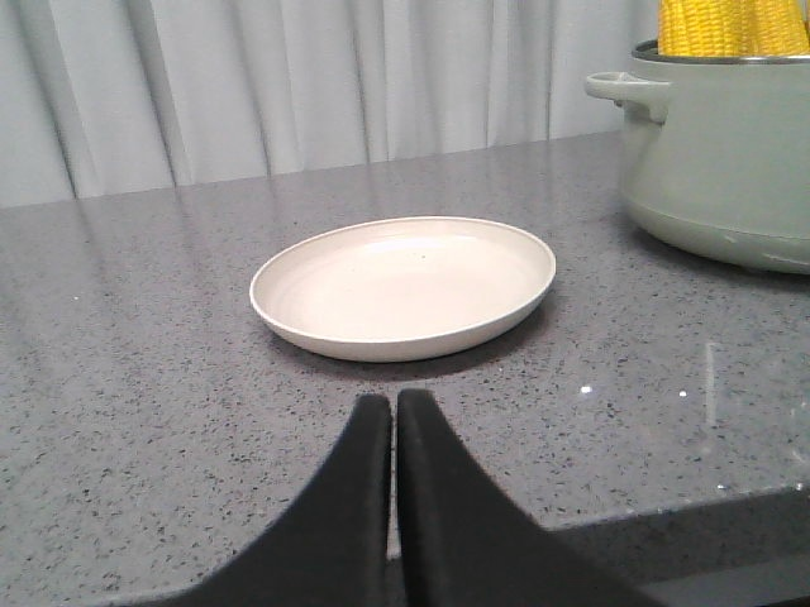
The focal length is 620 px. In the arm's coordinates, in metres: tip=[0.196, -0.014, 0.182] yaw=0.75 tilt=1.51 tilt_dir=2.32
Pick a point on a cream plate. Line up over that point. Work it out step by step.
Cream plate: pixel (401, 286)
Spot straight below the gripper: below the image
Offset right in the image ≈ 0.004 m
Offset up in the image ≈ 0.280 m
Image right, in the arm's axes = (cos(yaw), sin(yaw)) = (cos(0.75), sin(0.75)) = (0.732, 0.682)
Image up, in the arm's axes = (-sin(yaw), cos(yaw)) = (-0.682, 0.732)
Move = offset right * image right + offset up * image up = 0.004 * (0.732, 0.682) + 0.280 * (-0.682, 0.732) = (-0.188, 0.208) m
Target = tip + move = (0.196, -0.014) + (-0.188, 0.208) = (0.008, 0.194) m
Distance to move = sqrt((-0.188)^2 + 0.208^2) = 0.280 m
Lined up to begin with (within 0.02 m)? 0.280 >= 0.02, so no
